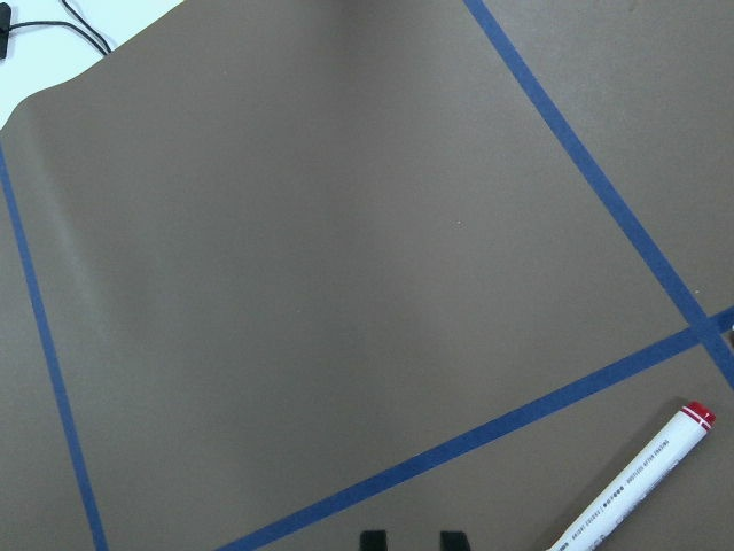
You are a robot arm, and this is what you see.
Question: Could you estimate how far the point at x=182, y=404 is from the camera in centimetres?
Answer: 36.5

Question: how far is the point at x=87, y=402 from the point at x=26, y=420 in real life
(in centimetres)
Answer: 5.8

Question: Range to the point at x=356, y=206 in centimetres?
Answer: 35.6

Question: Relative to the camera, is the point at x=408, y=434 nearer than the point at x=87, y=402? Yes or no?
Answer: Yes

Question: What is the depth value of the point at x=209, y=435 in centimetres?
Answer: 35.5

